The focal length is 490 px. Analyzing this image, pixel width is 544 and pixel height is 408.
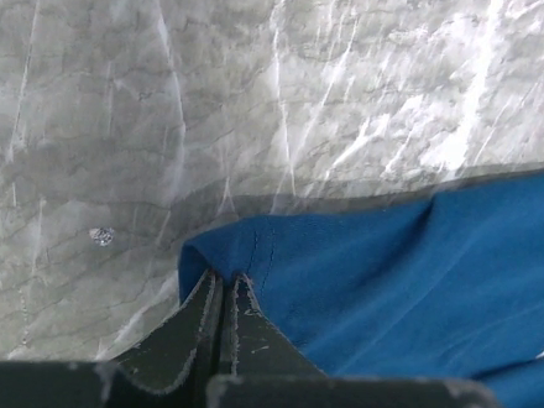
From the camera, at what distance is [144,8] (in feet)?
0.407

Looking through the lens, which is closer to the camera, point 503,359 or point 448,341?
point 448,341

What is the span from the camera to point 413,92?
7.09 inches

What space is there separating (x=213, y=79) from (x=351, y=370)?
0.159m

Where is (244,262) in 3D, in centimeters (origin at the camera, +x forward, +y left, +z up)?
(16.3, 1.0, -2.0)

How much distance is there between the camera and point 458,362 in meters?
0.286

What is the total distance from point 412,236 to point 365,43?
87 mm

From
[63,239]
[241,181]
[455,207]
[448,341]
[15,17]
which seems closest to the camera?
[15,17]

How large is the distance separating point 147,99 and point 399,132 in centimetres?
9.7

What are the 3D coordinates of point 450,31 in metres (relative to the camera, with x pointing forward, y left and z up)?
(0.176, -0.063, 0.061)

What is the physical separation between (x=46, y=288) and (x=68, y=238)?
0.018m

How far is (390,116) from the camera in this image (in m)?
0.180

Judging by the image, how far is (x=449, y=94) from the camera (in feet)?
0.621

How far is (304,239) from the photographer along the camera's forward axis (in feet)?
0.585

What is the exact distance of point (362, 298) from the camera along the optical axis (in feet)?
0.673

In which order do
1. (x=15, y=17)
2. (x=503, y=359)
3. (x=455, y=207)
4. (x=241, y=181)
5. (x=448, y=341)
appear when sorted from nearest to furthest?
(x=15, y=17) → (x=241, y=181) → (x=455, y=207) → (x=448, y=341) → (x=503, y=359)

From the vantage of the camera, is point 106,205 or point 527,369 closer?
point 106,205

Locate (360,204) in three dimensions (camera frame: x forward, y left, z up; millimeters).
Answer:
(192, -34, 0)

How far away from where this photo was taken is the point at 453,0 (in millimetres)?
171

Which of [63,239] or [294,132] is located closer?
[63,239]

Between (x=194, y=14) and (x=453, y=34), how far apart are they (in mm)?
98

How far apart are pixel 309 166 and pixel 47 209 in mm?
87

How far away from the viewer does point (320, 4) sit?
0.484 feet
